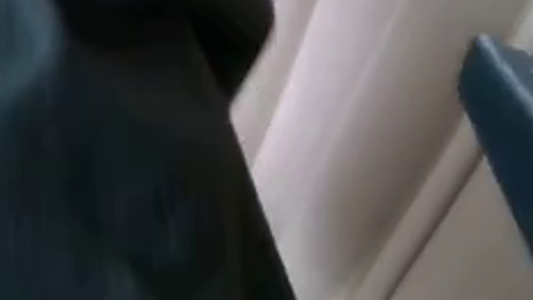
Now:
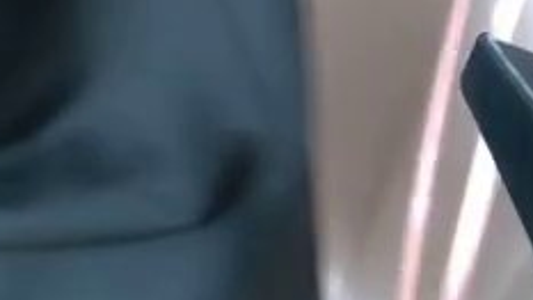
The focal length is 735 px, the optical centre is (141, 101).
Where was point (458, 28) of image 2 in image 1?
out of view
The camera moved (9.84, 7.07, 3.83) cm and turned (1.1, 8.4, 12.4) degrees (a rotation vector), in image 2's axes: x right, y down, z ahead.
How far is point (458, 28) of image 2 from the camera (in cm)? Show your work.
Match in image 1: out of view, so can't triangulate
Depth by eye ≈ 71.2 cm
